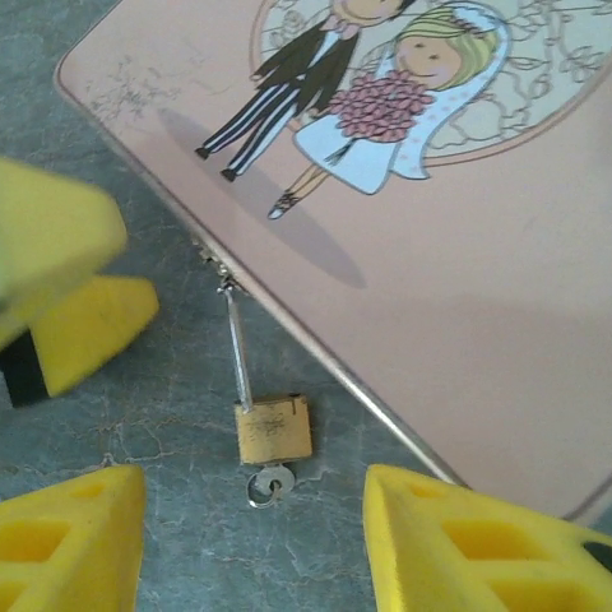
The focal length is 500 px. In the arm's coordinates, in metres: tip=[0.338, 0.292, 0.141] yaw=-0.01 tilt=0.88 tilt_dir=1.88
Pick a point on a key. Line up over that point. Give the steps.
Key: at (270, 485)
Where the gripper would land: (308, 490)
Offset right in the image ≈ -0.037 m
Offset up in the image ≈ 0.003 m
Image right, in the arm's axes = (cos(yaw), sin(yaw)) = (cos(-0.01), sin(-0.01)) = (1.000, -0.010)
Image up, in the arm's axes = (-sin(yaw), cos(yaw)) = (0.010, 1.000)
Move = offset right · image right + offset up · image up = -0.037 · (1.000, -0.010) + 0.003 · (0.010, 1.000) = (-0.037, 0.003) m
New position = tip + move = (0.338, 0.292) + (-0.037, 0.003) = (0.301, 0.295) m
Length of the move = √((-0.037)² + 0.003²) = 0.037 m
Already lined up (within 0.02 m)? 0.037 ≥ 0.02, so no
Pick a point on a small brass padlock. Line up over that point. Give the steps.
Small brass padlock: at (273, 430)
Where the gripper would land: (308, 490)
Offset right in the image ≈ -0.031 m
Offset up in the image ≈ 0.024 m
Image right, in the arm's axes = (cos(yaw), sin(yaw)) = (cos(-0.01), sin(-0.01)) = (1.000, -0.010)
Image up, in the arm's axes = (-sin(yaw), cos(yaw)) = (0.010, 1.000)
Move = offset right · image right + offset up · image up = -0.031 · (1.000, -0.010) + 0.024 · (0.010, 1.000) = (-0.031, 0.024) m
New position = tip + move = (0.338, 0.292) + (-0.031, 0.024) = (0.307, 0.316) m
Length of the move = √((-0.031)² + 0.024²) = 0.039 m
Already lined up (within 0.02 m)? 0.039 ≥ 0.02, so no
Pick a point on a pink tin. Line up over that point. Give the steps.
Pink tin: at (453, 282)
Where the gripper would land: (308, 490)
Offset right in the image ≈ 0.041 m
Offset up in the image ≈ 0.051 m
Image right, in the arm's axes = (cos(yaw), sin(yaw)) = (cos(-0.01), sin(-0.01)) = (1.000, -0.010)
Image up, in the arm's axes = (-sin(yaw), cos(yaw)) = (0.010, 1.000)
Move = offset right · image right + offset up · image up = 0.041 · (1.000, -0.010) + 0.051 · (0.010, 1.000) = (0.042, 0.051) m
New position = tip + move = (0.338, 0.292) + (0.042, 0.051) = (0.380, 0.343) m
Length of the move = √(0.042² + 0.051²) = 0.066 m
Already lined up (within 0.02 m)? 0.066 ≥ 0.02, so no
